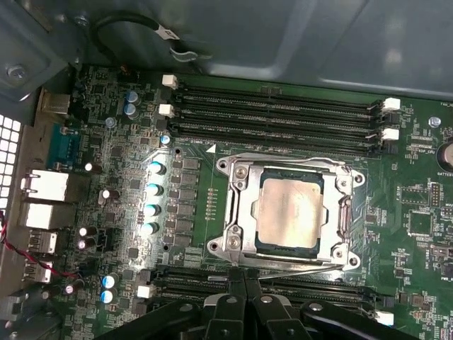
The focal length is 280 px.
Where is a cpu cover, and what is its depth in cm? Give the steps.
Location: (241, 212)
Edges: (226, 210), (350, 218)
Size in pixels = √((350 − 226)² + (218 − 210)²) = 124 px
Real size ≈ 8.2 cm
Distance = focal length × real size ÷ size in pixels = 280 × 8.2 ÷ 124 = 18.5 cm
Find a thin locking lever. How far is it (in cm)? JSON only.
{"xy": [304, 272], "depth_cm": 18.5}
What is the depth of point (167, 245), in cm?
18.9
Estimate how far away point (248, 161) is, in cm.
19.3
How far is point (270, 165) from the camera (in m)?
0.190
